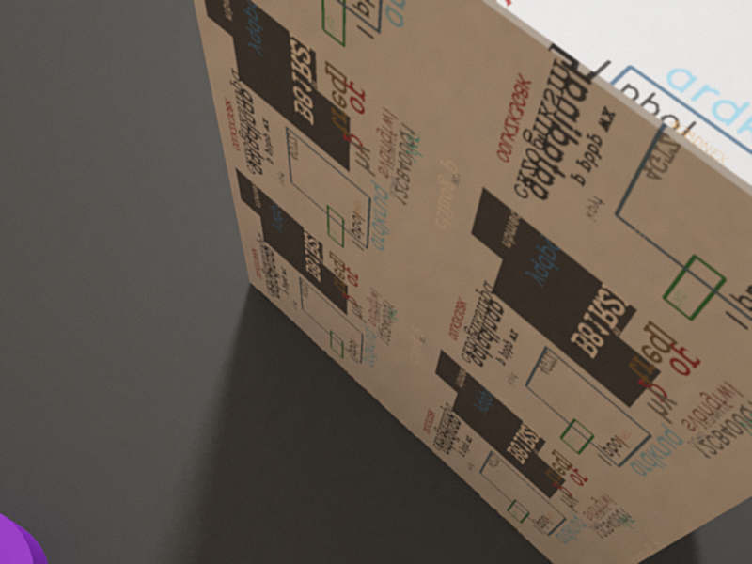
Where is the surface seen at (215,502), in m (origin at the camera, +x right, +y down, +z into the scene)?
(-0.055, 0.076, 0.318)

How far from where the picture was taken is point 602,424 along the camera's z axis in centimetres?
21.1

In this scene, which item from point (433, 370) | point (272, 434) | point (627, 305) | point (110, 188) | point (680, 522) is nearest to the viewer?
point (627, 305)

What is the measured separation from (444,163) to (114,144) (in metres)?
0.23

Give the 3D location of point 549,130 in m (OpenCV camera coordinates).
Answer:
(0.028, -0.025, 0.151)

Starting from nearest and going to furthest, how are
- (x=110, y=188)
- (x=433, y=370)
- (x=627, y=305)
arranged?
(x=627, y=305), (x=433, y=370), (x=110, y=188)

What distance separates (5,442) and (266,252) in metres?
0.12

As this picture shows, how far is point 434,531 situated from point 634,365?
153 millimetres

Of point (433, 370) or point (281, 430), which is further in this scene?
point (281, 430)

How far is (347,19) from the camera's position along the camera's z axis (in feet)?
0.57

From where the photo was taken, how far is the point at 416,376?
0.28 metres

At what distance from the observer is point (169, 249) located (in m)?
0.36

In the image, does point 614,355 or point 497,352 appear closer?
point 614,355

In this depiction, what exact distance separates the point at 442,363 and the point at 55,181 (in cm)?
19.5

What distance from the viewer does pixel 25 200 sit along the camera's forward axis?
36.7cm

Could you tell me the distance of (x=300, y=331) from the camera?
34.7 centimetres

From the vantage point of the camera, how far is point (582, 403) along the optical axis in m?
0.21

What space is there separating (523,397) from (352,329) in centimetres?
8.0

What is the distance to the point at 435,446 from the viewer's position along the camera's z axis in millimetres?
321

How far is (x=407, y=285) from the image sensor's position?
0.790 ft

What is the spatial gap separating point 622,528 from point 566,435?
3.5cm

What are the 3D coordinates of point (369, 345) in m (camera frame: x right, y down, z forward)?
(-0.002, 0.020, 0.298)

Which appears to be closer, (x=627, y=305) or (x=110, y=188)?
(x=627, y=305)
